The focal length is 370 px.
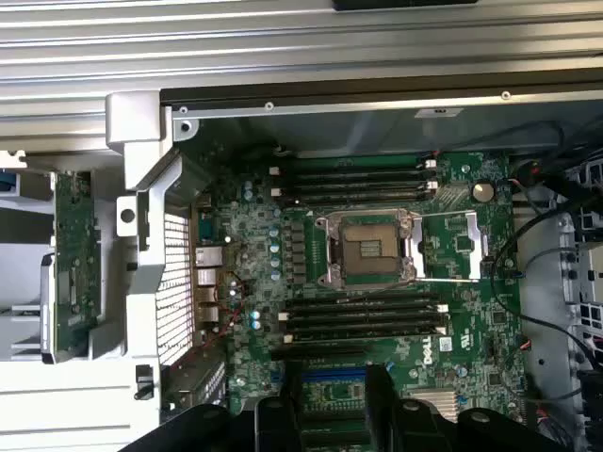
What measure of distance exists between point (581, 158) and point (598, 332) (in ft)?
0.511

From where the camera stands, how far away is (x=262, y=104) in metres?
0.213

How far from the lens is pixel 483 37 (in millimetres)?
391

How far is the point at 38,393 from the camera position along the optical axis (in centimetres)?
37.3

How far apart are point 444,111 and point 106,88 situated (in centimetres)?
34.0

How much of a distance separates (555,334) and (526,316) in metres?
0.038

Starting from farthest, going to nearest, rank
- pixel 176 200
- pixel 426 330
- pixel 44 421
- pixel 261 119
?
pixel 44 421 → pixel 426 330 → pixel 176 200 → pixel 261 119

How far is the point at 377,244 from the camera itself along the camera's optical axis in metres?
0.357

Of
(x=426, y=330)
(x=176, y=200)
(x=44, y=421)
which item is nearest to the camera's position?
(x=176, y=200)

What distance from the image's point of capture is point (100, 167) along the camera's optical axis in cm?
37.8

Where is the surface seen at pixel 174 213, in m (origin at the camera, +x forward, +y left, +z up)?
(0.281, 0.096, 0.013)

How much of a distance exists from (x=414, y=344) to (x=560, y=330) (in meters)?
0.139

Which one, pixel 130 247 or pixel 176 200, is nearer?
pixel 176 200

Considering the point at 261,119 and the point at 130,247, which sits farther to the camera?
the point at 130,247

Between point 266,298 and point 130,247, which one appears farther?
point 130,247

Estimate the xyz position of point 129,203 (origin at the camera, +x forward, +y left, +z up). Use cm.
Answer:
(22.6, 10.5, 1.6)

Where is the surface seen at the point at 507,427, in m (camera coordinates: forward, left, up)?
(0.086, -0.048, -0.046)

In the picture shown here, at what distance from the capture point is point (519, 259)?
35.8cm

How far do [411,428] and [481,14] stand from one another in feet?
1.470

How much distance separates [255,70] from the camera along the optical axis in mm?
391

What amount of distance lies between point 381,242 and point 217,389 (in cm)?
19.8

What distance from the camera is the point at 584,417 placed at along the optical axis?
337 millimetres

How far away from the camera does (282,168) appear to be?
35.3cm
